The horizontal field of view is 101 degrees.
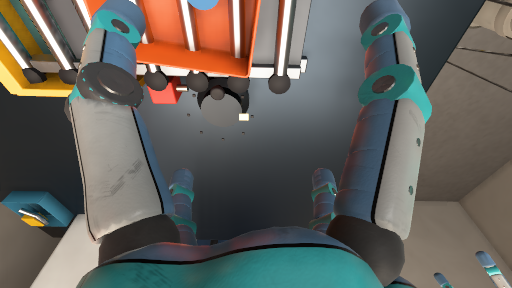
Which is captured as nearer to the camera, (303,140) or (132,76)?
(132,76)

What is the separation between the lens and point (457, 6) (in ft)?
1.251

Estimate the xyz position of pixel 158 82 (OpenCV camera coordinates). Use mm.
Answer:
(-186, -117, 409)

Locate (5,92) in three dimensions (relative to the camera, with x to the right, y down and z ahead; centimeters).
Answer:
(-59.0, -12.1, 50.4)

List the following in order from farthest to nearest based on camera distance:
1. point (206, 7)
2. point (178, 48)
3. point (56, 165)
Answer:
point (56, 165), point (178, 48), point (206, 7)

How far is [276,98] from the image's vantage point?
0.512 metres

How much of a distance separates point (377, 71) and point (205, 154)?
0.615 m

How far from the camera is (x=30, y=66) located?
400mm

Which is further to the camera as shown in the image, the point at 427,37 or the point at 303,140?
the point at 303,140

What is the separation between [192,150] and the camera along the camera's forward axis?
635 mm

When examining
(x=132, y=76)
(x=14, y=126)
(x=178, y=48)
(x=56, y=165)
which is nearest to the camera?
(x=132, y=76)

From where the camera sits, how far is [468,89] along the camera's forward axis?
143.5 centimetres

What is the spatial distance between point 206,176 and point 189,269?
70.8cm

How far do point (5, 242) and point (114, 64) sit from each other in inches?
68.94

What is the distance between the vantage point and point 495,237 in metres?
2.018

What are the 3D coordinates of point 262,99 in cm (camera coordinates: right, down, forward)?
(1.6, -10.7, 51.4)

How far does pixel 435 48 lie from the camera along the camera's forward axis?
431 mm

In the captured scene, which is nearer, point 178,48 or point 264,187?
point 178,48

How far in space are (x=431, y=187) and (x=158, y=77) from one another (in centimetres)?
275.0

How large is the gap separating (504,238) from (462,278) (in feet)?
1.906

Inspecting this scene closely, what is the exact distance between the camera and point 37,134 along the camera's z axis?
0.594 m

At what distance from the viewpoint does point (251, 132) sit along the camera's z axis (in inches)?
23.08

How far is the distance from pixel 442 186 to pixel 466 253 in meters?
0.619
